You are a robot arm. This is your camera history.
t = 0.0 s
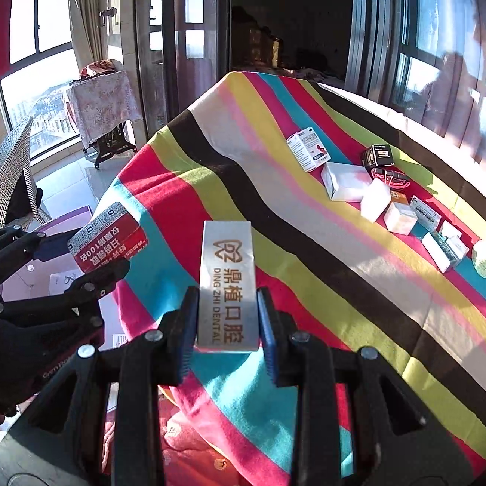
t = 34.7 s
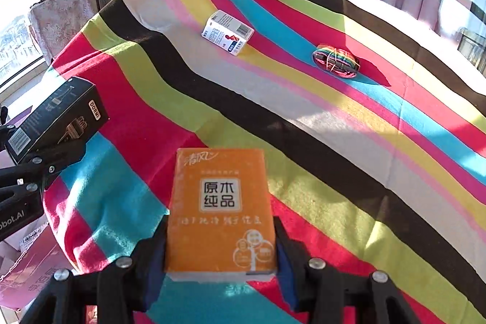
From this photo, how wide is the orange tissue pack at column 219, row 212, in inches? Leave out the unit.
2.0
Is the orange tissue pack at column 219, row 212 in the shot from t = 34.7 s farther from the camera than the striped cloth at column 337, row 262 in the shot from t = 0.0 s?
No.
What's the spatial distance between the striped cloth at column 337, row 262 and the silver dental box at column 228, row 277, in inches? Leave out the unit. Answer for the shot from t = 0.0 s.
7.9
